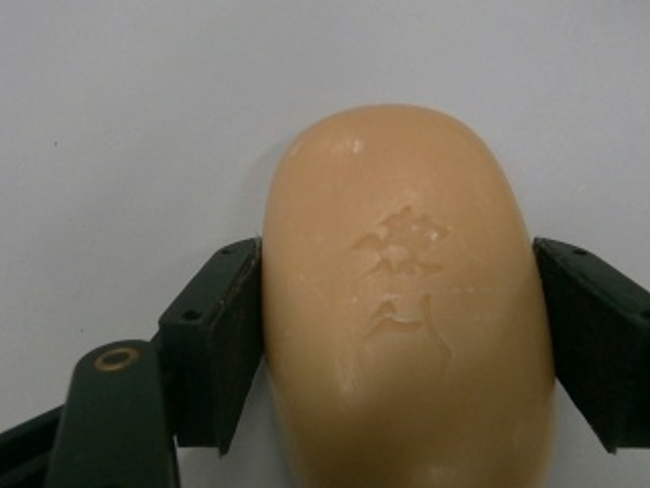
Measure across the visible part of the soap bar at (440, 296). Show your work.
Actual size ~ 5.3 cm
Edges: (265, 296), (543, 296)
Size in pixels = 543 - 265 = 278 px
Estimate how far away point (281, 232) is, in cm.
8.5
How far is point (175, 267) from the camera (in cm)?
11.0
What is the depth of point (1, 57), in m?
0.127
